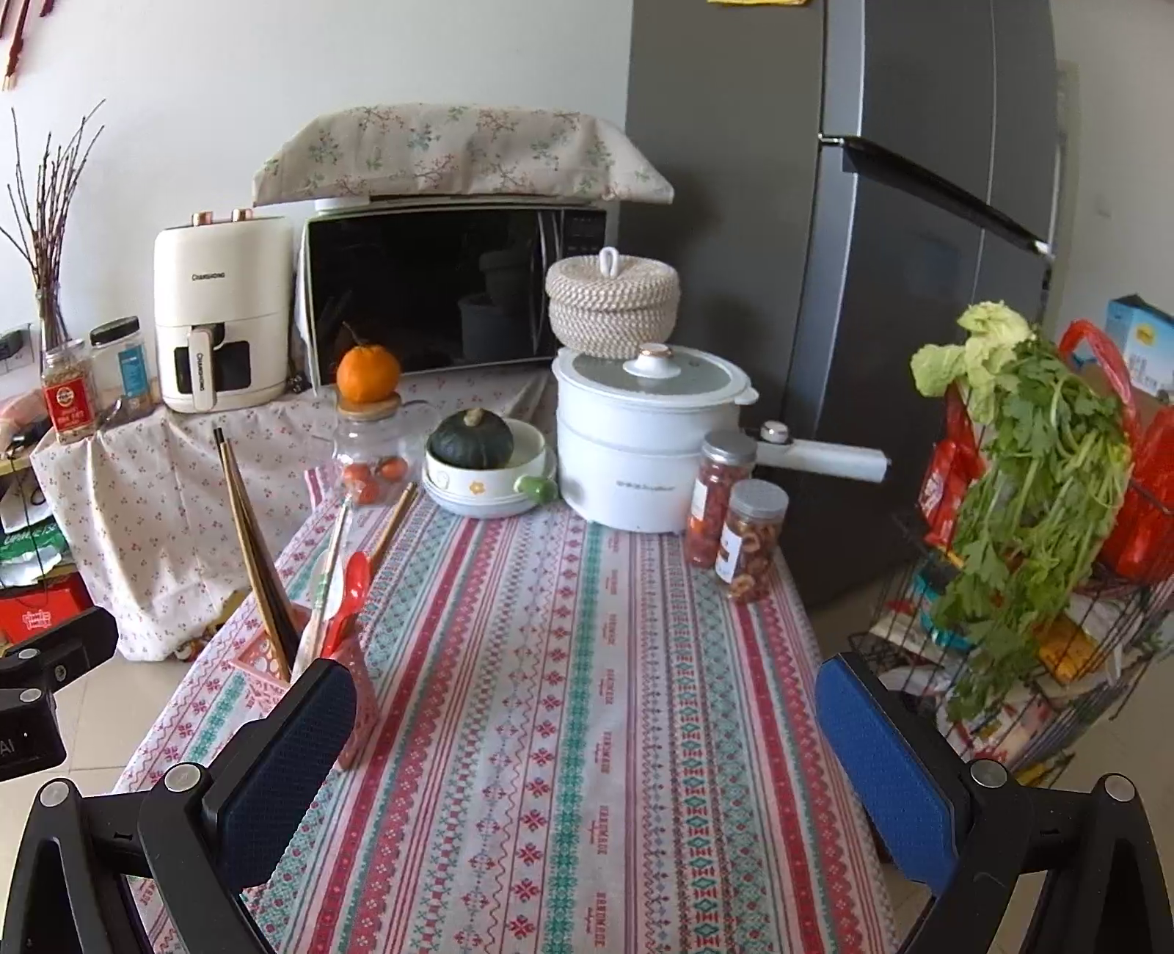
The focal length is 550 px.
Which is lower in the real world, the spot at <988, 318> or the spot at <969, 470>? It's the spot at <969, 470>.
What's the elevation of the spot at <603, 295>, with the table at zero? It's 271 millimeters up.
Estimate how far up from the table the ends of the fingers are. The tips are 270 millimeters up.
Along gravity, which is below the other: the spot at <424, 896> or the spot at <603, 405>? It's the spot at <424, 896>.
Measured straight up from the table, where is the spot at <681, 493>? Its height is 71 millimeters.
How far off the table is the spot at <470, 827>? It's 0 millimeters up.
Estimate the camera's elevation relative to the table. It's 365 millimeters up.
